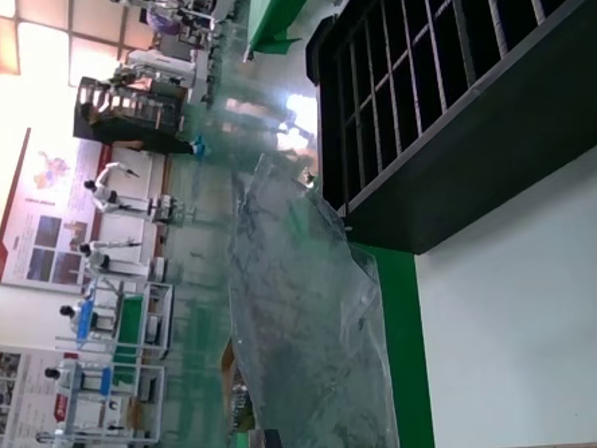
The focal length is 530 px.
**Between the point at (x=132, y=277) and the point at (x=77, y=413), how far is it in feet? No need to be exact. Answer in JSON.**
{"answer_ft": 6}

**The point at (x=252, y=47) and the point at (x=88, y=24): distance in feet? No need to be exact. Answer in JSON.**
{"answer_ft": 22}

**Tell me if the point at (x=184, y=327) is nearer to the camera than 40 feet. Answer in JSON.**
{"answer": true}

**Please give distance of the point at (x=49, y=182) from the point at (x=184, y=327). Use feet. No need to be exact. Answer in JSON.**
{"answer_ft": 12}

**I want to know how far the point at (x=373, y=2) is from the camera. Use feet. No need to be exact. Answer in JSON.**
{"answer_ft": 2}

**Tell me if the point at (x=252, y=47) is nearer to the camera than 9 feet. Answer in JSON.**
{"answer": true}

